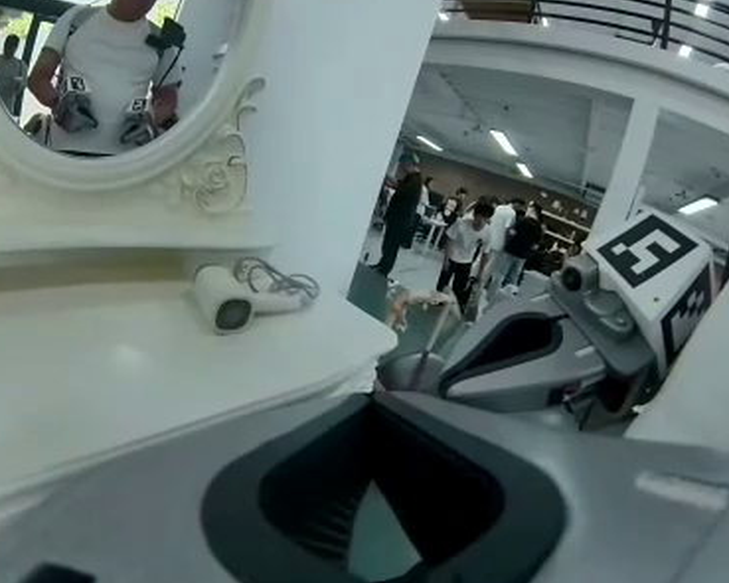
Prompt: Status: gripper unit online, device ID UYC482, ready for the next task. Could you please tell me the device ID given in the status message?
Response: UYC482

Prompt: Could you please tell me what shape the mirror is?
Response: The mirror appears to be rounded, like an oval.

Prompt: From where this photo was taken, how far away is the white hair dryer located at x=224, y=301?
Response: ~41 cm

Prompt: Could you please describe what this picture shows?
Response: A white hair dryer with its cord lies on a white dressing table below an ornate mirror reflecting a person, with grey gripper parts in the foreground and a group of people in a large room behind.

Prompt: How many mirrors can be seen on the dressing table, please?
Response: There is one mirror.

